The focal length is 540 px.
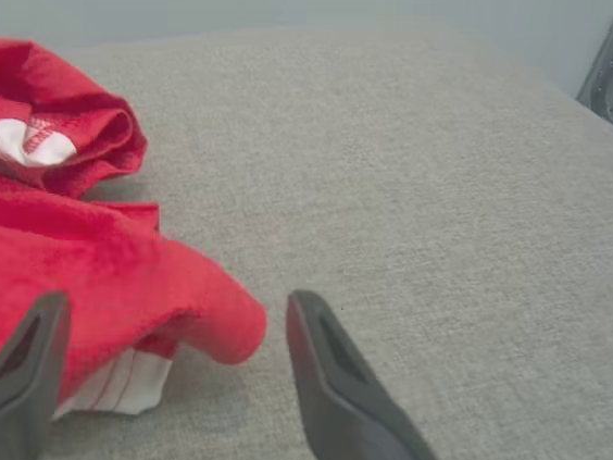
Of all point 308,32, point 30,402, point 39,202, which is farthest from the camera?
point 308,32

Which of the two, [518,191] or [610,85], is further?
[610,85]

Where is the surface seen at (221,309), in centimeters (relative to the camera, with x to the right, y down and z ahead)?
(-2.0, 1.9, 12.8)

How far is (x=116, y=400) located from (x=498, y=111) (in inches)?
10.25

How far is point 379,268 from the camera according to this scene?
0.696 ft

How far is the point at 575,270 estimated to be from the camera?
0.759 ft

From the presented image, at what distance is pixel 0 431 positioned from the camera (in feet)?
0.21

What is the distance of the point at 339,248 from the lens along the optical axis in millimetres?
216

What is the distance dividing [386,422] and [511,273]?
156mm

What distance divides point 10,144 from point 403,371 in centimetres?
14.8

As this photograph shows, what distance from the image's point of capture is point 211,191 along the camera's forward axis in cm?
22.9

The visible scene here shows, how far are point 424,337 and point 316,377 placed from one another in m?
0.11

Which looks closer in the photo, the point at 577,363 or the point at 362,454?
the point at 362,454

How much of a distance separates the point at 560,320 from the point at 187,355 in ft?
0.43

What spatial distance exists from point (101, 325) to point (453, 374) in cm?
11.4

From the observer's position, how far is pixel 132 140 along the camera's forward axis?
0.20 metres

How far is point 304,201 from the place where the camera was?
234 millimetres

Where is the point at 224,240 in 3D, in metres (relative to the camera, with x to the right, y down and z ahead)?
(-0.032, 0.004, 0.208)

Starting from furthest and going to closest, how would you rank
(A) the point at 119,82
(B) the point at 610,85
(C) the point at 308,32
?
(B) the point at 610,85, (C) the point at 308,32, (A) the point at 119,82

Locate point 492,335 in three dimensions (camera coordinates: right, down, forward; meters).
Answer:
(0.060, 0.036, 0.198)

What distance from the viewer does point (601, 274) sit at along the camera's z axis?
0.23m

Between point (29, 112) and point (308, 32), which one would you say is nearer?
point (29, 112)

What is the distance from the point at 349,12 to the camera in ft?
2.34
